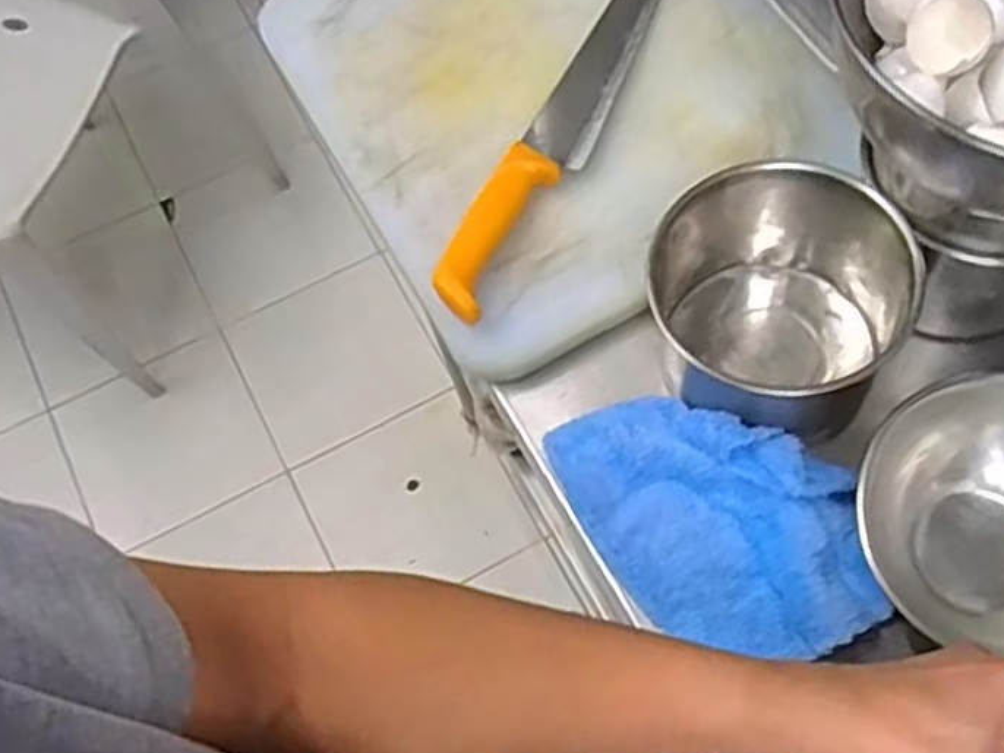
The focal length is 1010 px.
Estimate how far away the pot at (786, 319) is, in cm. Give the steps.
Edge pixels: (803, 162), (803, 442)
Real span ~ 17.5 cm
Span in pixels = 442 - 162 = 280 px
Distance = focal length * real span / span in pixels = 1010 * 17.5 / 280 = 63.1 cm
